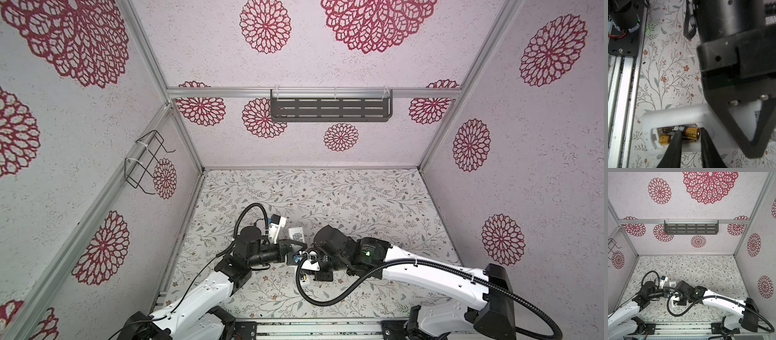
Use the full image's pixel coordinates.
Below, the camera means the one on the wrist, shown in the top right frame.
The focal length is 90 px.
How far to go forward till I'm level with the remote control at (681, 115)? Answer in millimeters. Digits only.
13
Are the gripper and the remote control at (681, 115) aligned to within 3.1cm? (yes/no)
yes
